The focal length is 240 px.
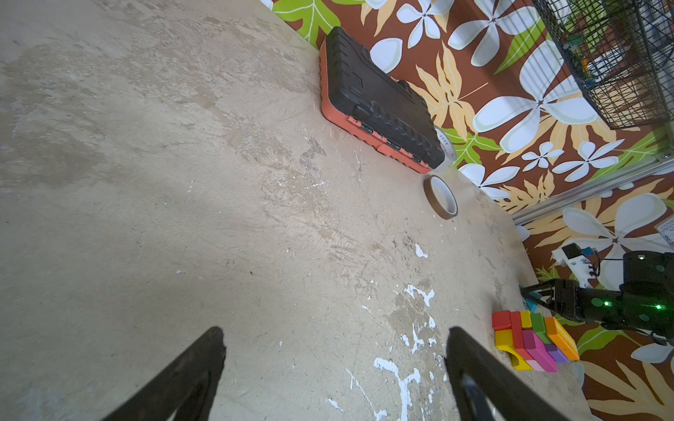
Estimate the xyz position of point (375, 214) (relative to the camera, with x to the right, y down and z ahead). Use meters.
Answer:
(0.059, 0.009, 0.350)

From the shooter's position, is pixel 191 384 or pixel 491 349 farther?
pixel 491 349

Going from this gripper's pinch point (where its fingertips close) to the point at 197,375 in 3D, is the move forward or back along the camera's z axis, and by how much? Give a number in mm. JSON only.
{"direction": "back", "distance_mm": 17}

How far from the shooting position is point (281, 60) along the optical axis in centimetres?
37.3

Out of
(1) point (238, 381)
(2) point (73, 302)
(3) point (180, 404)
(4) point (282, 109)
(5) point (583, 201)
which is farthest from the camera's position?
(5) point (583, 201)

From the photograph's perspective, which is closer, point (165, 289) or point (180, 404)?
point (180, 404)

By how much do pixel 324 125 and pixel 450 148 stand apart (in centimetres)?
34.5

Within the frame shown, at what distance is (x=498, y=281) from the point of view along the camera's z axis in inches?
20.14

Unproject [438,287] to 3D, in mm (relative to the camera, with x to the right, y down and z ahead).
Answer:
(160, 117, 367)

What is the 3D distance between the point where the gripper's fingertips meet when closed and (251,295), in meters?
0.128

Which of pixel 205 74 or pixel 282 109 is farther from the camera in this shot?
pixel 282 109

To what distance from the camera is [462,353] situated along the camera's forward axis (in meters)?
0.084

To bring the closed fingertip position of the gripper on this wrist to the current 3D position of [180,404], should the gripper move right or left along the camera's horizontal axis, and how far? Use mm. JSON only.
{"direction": "left", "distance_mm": 45}

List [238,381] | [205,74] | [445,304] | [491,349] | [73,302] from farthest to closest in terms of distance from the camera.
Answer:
1. [491,349]
2. [445,304]
3. [205,74]
4. [238,381]
5. [73,302]

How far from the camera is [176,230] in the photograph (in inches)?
7.35

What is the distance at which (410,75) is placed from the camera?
529 mm

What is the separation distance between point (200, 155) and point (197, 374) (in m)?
0.196

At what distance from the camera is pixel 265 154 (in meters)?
0.274

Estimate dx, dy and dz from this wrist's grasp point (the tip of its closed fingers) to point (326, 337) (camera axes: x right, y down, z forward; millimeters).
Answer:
(-7, 64, 130)

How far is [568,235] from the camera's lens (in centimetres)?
72.7

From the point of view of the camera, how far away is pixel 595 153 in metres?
0.639

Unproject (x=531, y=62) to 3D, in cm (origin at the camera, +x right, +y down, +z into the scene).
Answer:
(40.7, -28.2, 48.9)

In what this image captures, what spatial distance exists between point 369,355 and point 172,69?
34.6cm

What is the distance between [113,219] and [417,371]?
0.320 metres

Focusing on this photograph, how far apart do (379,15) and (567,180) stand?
2.377 feet

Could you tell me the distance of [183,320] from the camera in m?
0.166

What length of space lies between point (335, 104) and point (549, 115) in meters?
0.567
